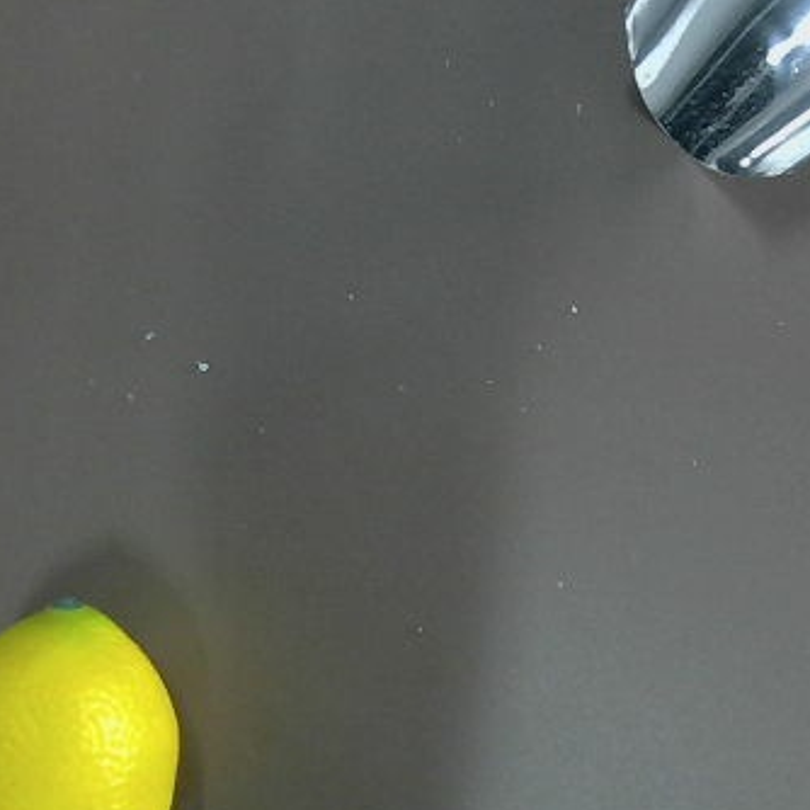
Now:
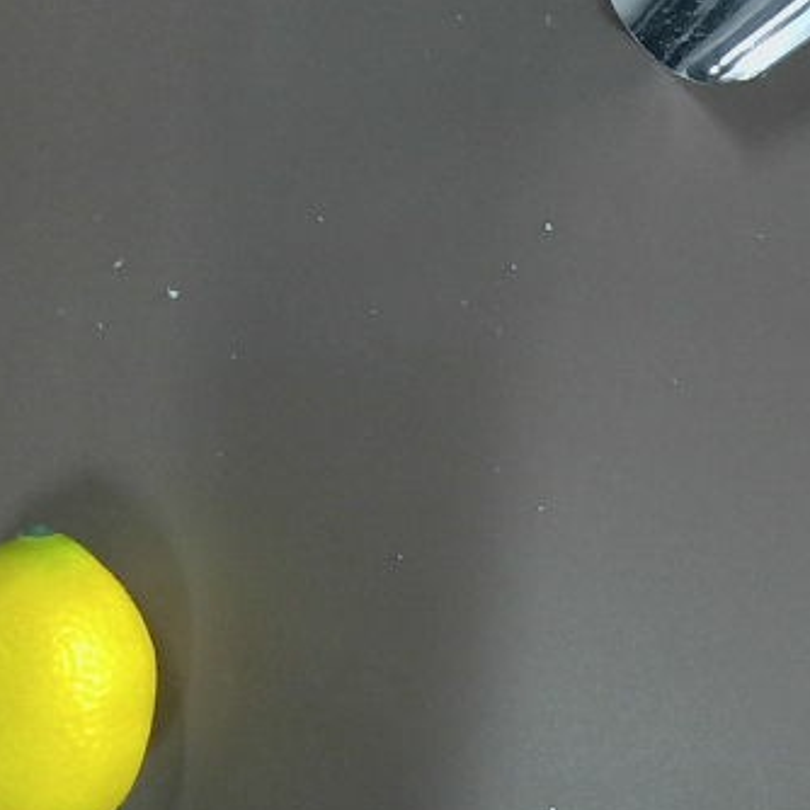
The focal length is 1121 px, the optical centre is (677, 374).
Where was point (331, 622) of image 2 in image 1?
[351, 693]
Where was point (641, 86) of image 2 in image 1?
[668, 176]
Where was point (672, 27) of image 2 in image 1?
[700, 119]
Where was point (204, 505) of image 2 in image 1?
[228, 576]
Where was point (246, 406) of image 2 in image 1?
[272, 478]
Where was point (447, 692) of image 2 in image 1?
[464, 765]
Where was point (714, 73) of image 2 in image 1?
[744, 166]
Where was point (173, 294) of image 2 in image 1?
[202, 367]
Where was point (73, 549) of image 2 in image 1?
[101, 621]
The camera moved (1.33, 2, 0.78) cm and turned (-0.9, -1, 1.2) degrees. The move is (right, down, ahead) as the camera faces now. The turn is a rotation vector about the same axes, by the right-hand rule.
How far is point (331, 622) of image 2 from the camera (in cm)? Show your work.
Same point in image 1: (351, 693)
Lens distortion: small
With the camera's turn undone = (351, 693) rotated by (0.9, 1, -1.2) degrees = (380, 679)
Shift in y = 679 - 622 = 57 px
Pixels from centre = 679 - 374 = 305 px
Depth = (focal length * move down - pixels from centre * move ahead) / shift = (1121 * 2 - 305 * 0.78) / 57 = (2242 - 237.9) / 57 = 2004.1 / 57 = 35.2 cm
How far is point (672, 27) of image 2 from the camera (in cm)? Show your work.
Same point in image 1: (700, 119)
Lens distortion: small
With the camera's turn undone = (700, 119) rotated by (0.9, 1, -1.2) degrees = (714, 100)
Shift in y = 100 - 27 = 73 px
Pixels from centre = 100 - 374 = -274 px
Depth = (focal length * move down - pixels from centre * move ahead) / shift = (1121 * 2 - (-274) * 0.78) / 73 = (2242 - (-213.72)) / 73 = 2455.72 / 73 = 33.6 cm
